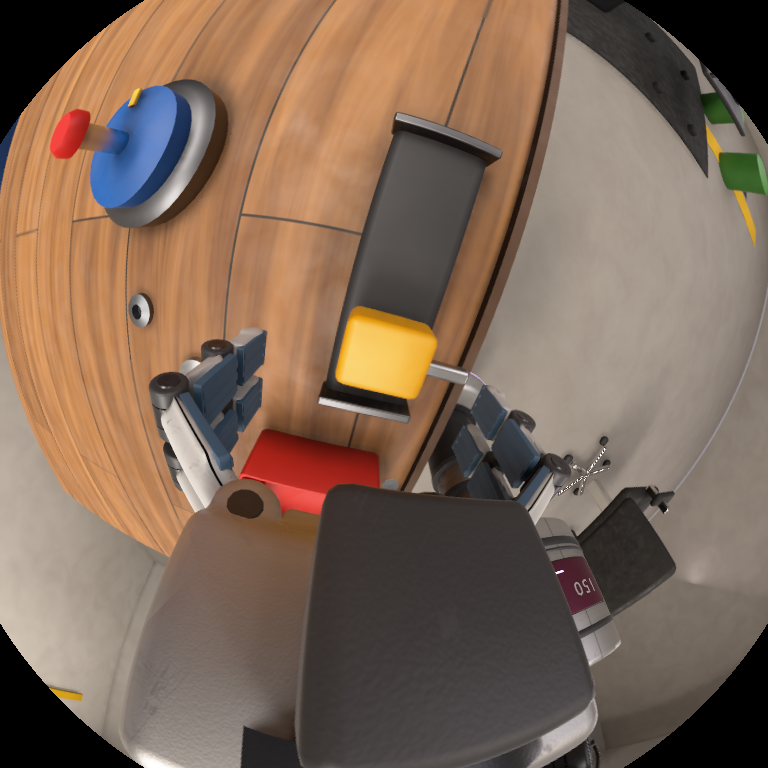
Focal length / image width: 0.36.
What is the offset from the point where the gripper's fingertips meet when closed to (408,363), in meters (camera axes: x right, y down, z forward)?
(0.023, -0.018, 0.010)

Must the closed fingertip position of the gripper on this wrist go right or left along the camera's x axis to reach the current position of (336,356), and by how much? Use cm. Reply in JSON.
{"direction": "left", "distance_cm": 2.8}

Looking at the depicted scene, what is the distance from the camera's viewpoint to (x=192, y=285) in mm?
194

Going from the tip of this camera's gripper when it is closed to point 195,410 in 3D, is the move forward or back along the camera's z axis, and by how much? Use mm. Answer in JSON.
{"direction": "back", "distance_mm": 84}

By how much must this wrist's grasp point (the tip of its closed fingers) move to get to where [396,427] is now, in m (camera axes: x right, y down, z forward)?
(0.021, 0.037, 0.121)

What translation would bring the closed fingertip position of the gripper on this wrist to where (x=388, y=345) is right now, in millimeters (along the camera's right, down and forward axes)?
(11, -28, 4)

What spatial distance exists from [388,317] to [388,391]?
4.5cm

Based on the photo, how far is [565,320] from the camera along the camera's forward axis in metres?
1.083

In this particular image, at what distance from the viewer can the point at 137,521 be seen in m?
0.396

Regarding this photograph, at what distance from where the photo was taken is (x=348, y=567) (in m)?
0.022

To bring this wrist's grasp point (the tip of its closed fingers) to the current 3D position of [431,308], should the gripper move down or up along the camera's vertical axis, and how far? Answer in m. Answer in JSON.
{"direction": "up", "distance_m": 0.061}

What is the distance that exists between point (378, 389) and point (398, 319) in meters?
0.045

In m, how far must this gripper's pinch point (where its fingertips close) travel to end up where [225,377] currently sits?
0.078

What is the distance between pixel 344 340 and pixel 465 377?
0.080 m

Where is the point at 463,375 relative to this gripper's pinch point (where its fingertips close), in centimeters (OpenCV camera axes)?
(5.9, -1.2, 2.0)

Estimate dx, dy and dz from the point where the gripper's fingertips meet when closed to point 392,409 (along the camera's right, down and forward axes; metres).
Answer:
(0.015, 0.014, 0.067)

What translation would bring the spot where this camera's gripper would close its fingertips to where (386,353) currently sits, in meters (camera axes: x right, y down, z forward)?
(0.010, -0.024, 0.006)

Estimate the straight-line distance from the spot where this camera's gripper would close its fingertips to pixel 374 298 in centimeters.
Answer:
7.5

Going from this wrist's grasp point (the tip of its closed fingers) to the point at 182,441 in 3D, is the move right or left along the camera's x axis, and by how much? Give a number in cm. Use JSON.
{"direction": "left", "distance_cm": 4.6}

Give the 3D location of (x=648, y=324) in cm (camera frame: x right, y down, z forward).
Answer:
(161.9, -36.4, 108.0)
